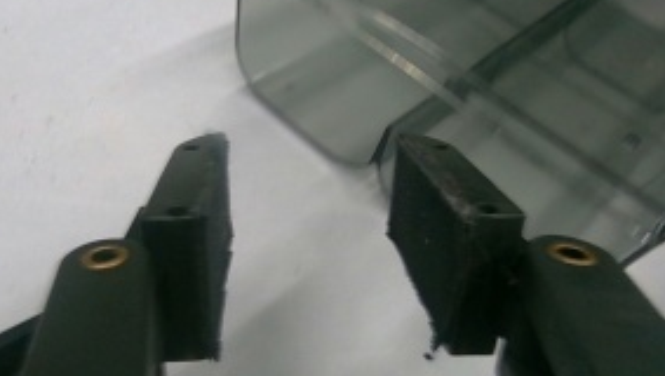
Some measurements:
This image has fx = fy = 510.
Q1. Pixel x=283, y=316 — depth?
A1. 127 millimetres

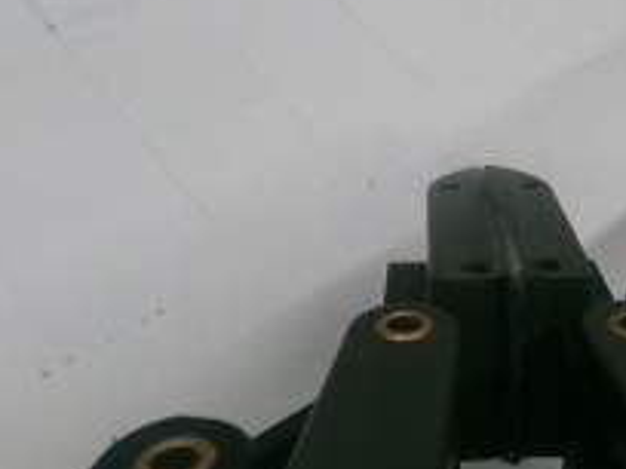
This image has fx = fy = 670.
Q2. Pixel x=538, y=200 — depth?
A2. 104 millimetres

